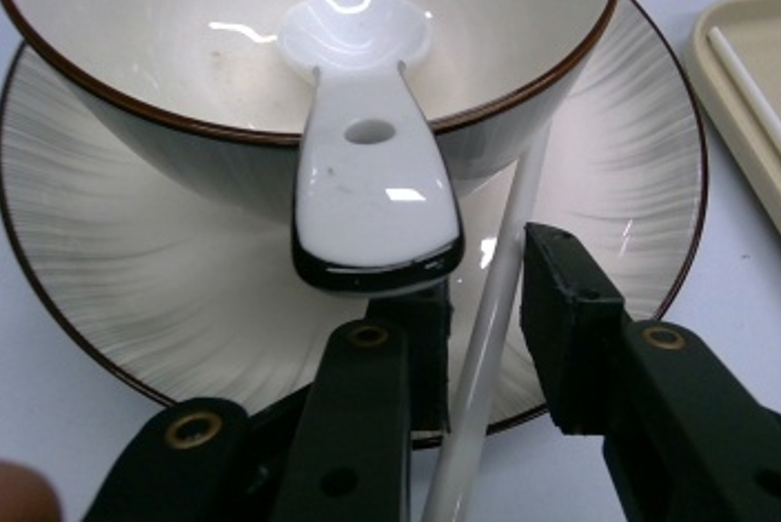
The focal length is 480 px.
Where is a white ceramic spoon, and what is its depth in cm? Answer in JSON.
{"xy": [376, 218], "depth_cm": 5.0}
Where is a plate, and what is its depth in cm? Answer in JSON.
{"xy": [171, 289], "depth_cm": 11.9}
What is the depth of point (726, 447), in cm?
5.0
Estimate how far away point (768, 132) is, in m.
0.178
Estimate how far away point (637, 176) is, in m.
0.145
